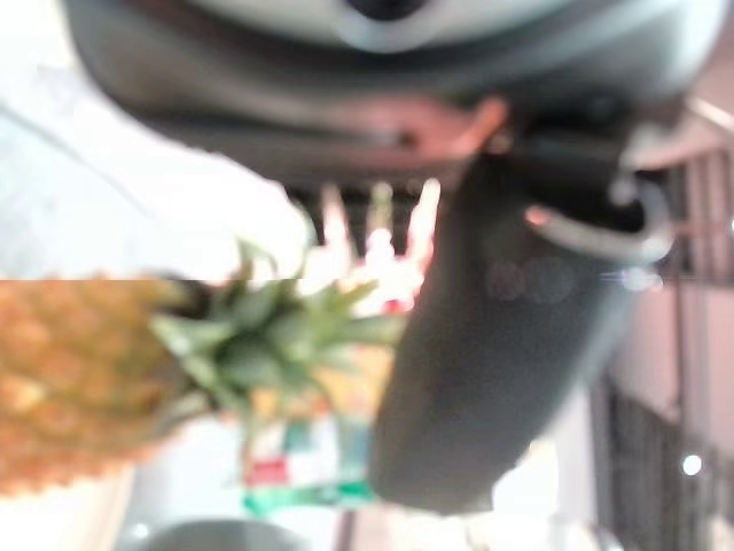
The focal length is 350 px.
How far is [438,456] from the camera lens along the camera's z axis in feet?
0.245

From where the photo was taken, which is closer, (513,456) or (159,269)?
(513,456)

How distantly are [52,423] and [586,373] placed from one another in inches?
5.85

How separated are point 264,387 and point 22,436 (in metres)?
0.071

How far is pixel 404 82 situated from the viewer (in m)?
0.046

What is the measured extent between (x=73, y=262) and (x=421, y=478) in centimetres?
23.4

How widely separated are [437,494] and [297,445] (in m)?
0.307

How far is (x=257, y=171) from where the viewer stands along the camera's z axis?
0.066 meters

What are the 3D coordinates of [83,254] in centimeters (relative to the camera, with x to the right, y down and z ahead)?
(-18.3, -2.1, 21.1)

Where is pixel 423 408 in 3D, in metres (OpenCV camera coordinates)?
(0.008, 0.024, 0.071)

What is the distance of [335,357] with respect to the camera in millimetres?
146

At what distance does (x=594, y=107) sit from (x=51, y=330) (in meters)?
0.158

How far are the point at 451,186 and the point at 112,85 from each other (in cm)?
5.3

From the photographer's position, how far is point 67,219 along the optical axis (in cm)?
20.4

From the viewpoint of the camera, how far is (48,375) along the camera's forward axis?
0.356ft

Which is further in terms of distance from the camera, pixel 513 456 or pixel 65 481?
pixel 65 481

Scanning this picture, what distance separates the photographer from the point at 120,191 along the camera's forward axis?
257mm

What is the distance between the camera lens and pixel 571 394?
0.065 metres

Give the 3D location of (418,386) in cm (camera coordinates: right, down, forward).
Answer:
(0.7, 2.0, 7.0)

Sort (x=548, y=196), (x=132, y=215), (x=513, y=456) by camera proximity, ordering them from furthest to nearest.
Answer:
(x=132, y=215)
(x=513, y=456)
(x=548, y=196)

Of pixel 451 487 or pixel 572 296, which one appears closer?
pixel 572 296

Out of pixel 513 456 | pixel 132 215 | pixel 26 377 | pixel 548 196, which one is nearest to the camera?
pixel 548 196

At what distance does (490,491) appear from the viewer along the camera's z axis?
0.259 ft
